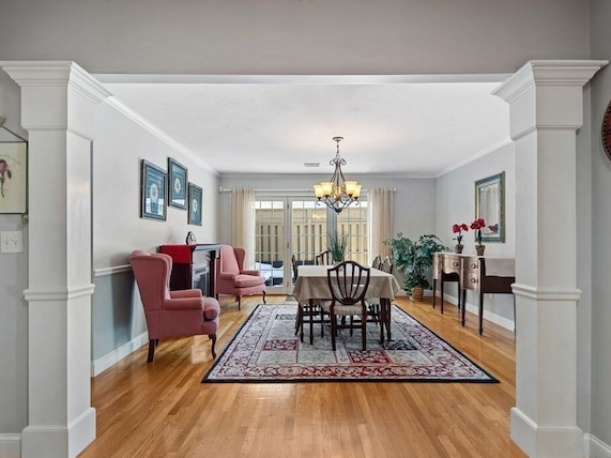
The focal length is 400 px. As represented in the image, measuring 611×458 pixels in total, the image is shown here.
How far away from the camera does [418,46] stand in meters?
2.21

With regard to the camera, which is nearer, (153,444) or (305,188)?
(153,444)

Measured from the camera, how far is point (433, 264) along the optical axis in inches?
263

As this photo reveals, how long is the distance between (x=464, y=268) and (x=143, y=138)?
14.0 feet

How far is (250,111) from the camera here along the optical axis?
4.05m

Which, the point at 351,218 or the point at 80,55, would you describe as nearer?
the point at 80,55

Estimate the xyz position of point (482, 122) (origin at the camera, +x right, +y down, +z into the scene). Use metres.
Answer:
(1.96, -1.18, 4.46)

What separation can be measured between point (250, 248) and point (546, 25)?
21.1ft

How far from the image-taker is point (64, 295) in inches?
81.7

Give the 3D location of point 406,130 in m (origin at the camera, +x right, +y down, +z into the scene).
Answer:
(1.18, -1.16, 4.72)

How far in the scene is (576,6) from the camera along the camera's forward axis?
7.22ft

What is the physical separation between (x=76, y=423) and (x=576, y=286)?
9.10ft

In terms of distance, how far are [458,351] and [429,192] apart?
4.47 meters

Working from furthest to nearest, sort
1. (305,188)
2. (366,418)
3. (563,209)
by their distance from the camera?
(305,188)
(366,418)
(563,209)

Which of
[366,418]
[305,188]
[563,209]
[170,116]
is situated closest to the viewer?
[563,209]

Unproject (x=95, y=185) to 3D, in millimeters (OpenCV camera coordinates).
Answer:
(-1818, -375, 3438)

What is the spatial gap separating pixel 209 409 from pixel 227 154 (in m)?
4.24

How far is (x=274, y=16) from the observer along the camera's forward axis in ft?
7.24

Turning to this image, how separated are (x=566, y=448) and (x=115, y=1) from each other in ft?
11.1

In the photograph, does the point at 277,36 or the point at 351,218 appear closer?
the point at 277,36

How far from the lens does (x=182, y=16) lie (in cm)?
221

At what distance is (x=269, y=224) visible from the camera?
8.13m

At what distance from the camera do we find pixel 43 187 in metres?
2.10
